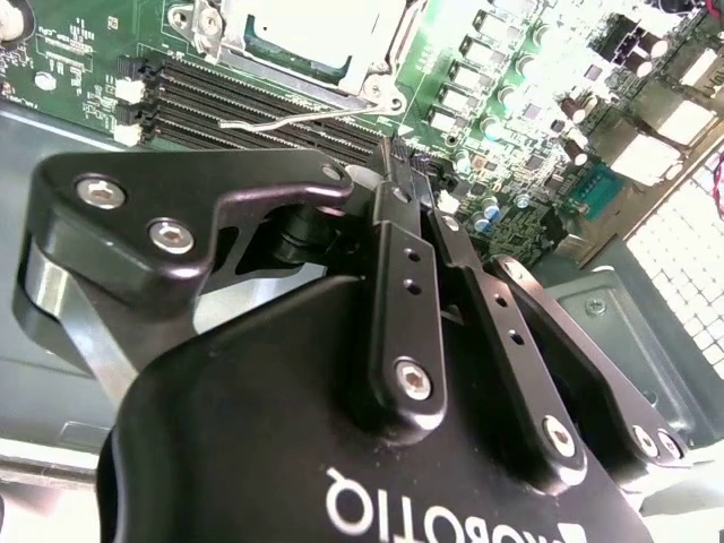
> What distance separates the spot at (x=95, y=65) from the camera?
18.9 centimetres
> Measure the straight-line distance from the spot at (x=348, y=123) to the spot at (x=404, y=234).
11.5 centimetres
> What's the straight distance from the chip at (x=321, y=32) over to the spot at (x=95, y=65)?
9.9 centimetres
